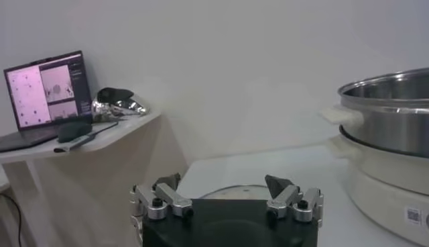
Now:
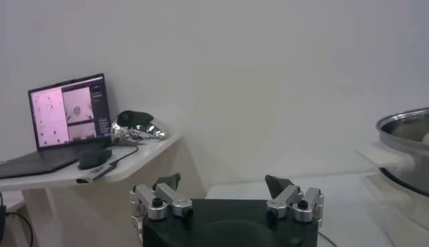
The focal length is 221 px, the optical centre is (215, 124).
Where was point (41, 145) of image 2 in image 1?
[22, 125]
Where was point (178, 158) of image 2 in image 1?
[161, 134]
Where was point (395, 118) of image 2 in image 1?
[357, 85]
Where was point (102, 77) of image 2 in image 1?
[81, 54]
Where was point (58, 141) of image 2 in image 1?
[39, 121]
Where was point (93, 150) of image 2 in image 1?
[72, 124]
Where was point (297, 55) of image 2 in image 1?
[273, 29]
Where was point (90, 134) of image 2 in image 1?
[72, 113]
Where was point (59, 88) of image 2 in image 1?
[37, 67]
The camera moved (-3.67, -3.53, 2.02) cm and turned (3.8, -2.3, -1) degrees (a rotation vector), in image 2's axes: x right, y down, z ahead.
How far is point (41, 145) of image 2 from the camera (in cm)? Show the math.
Same point in image 1: (22, 125)
Lens distortion: small
With the camera's turn undone = (22, 125) rotated by (-3.8, 2.3, 1) degrees = (37, 136)
Disparity in y = 136 - 145 = -9 px, too small to triangulate
Depth by eye ≈ 88.5 cm
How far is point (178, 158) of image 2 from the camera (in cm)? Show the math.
Same point in image 1: (161, 134)
Lens distortion: small
With the camera's turn undone = (161, 134) rotated by (-3.8, 2.3, 1) degrees = (170, 148)
Disparity in y = 148 - 158 = -10 px
Pixels from centre = 148 - 124 = 24 px
Depth = (focal length * move down - pixels from centre * move ahead) / disparity = (221 * (-3.53) - 24 * 2.02) / (-10) = (-780.13 - 48.48) / (-10) = -828.61 / (-10) = 82.9 cm
